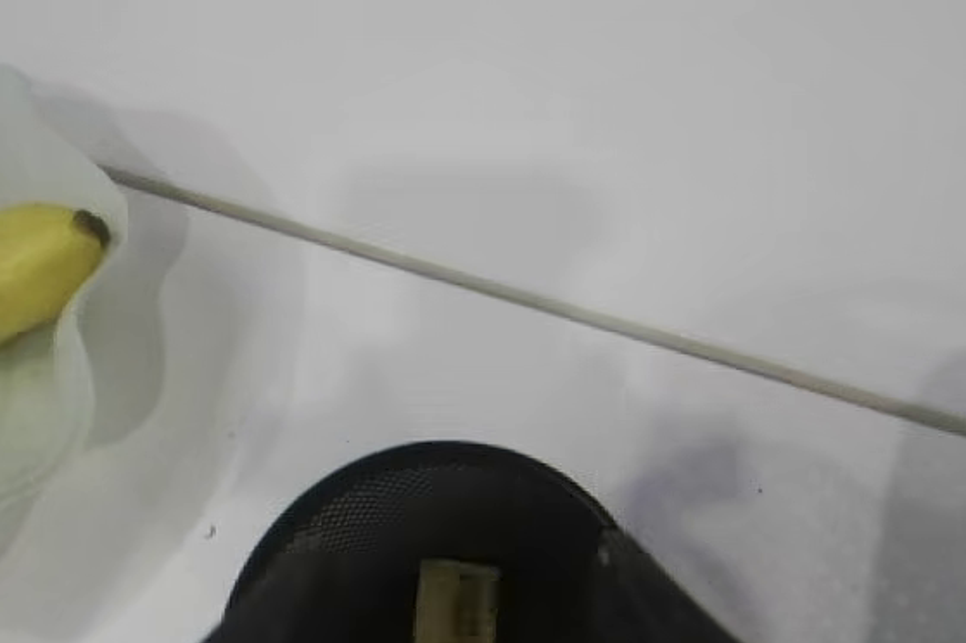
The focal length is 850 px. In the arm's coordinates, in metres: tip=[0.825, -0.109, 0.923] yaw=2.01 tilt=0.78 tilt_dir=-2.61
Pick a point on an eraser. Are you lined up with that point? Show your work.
Eraser: pixel (455, 619)
Going straight down, the gripper lands at: (488, 621)
Gap right in the image: about -0.010 m
Gap up in the image: about 0.000 m
Image right, in the arm's axes = (cos(yaw), sin(yaw)) = (cos(2.01), sin(2.01)) = (-0.425, 0.905)
Image up, in the arm's axes = (-sin(yaw), cos(yaw)) = (-0.905, -0.425)
Move = gap right * image right + gap up * image up = -0.010 * (-0.425, 0.905) + 0.000 * (-0.905, -0.425) = (0.004, -0.009) m
Target = tip + move = (0.825, -0.109) + (0.004, -0.009) = (0.829, -0.118) m
Length of the move = sqrt(0.004^2 + (-0.009)^2) = 0.010 m
Lined up (within 0.02 m)? 0.010 < 0.02, so yes
